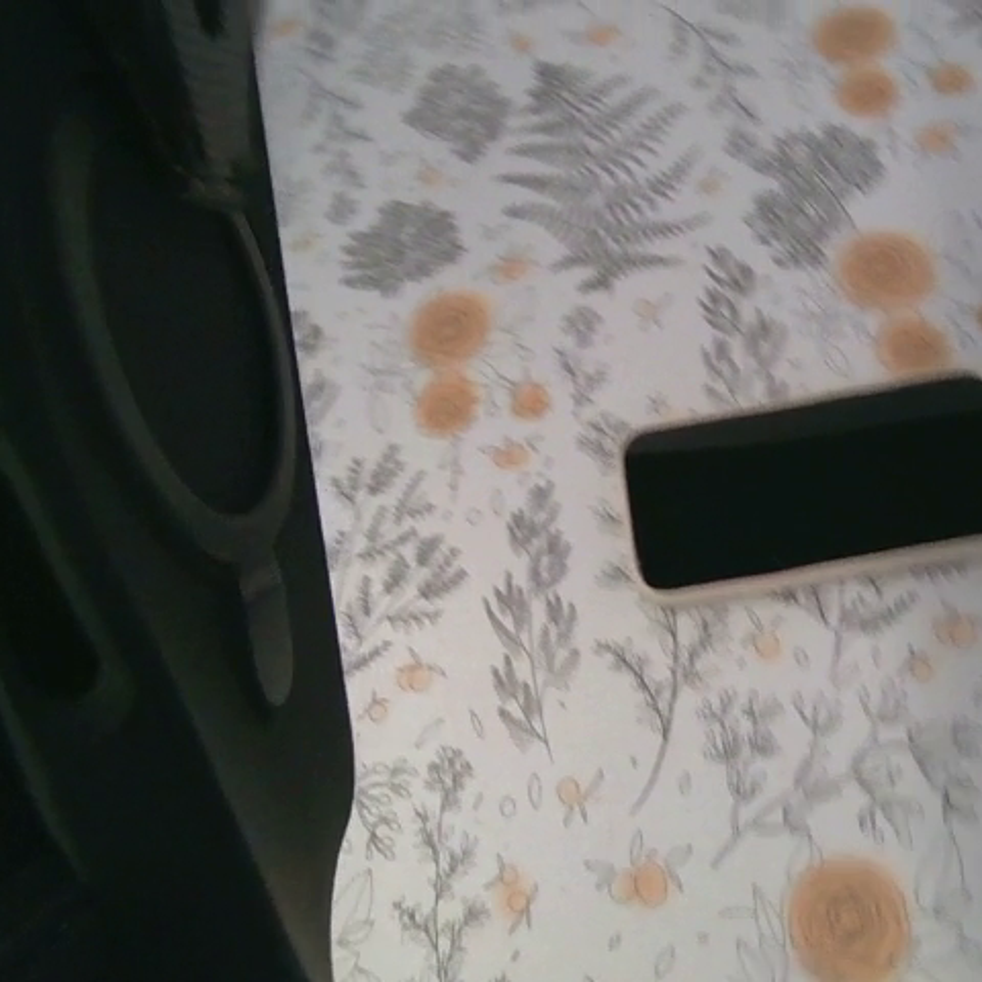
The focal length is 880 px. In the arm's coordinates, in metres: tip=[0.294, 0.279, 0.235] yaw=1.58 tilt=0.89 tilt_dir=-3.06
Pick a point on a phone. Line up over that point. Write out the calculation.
Phone: pixel (858, 481)
Spot straight below the gripper: (704, 884)
Error right in the image ≈ 0.063 m
Error up in the image ≈ 0.139 m
Image right, in the arm's axes = (cos(yaw), sin(yaw)) = (cos(1.58), sin(1.58)) = (-0.009, 1.000)
Image up, in the arm's axes = (-sin(yaw), cos(yaw)) = (-1.000, -0.009)
Move = error right · image right + error up · image up = 0.063 · (-0.009, 1.000) + 0.139 · (-1.000, -0.009) = (-0.140, 0.062) m
New position = tip + move = (0.294, 0.279) + (-0.140, 0.062) = (0.154, 0.341) m
Length of the move = √((-0.140)² + 0.062²) = 0.153 m
Lined up before the move (within 0.02 m)? 0.153 ≥ 0.02, so no
